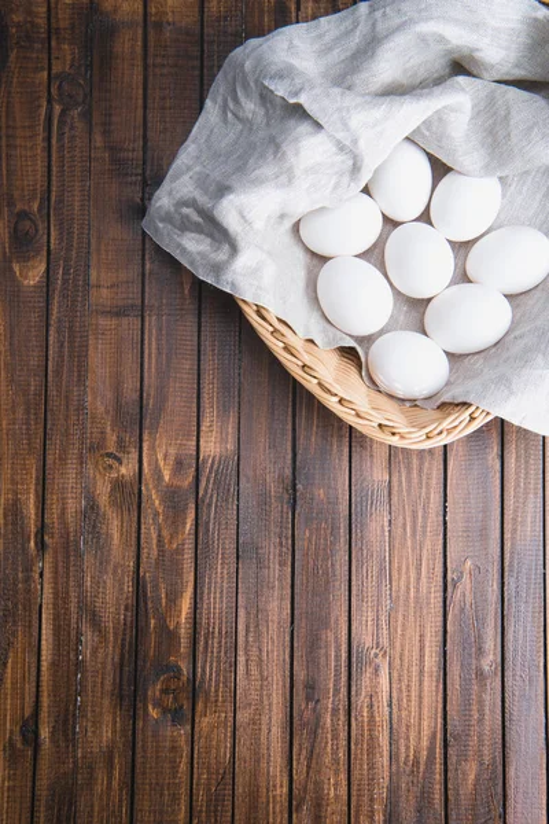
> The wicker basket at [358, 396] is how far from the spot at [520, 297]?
approx. 130 millimeters
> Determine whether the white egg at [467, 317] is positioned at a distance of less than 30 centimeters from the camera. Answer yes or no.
no
